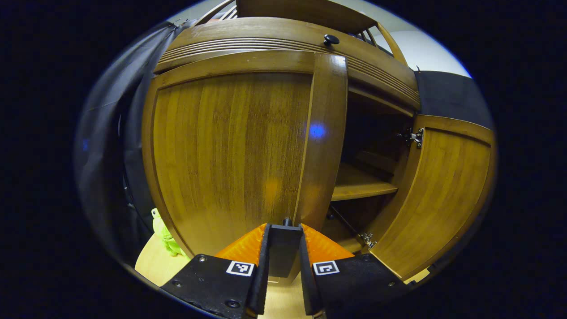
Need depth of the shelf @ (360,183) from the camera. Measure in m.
0.303 m
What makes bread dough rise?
Yeast
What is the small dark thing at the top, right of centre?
A knob
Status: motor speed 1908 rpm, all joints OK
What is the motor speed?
1908 rpm
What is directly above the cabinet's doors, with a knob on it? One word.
Drawer
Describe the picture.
A fisheye view shows a black gripper with orange fingers in front of a wooden cabinet with its right door open.
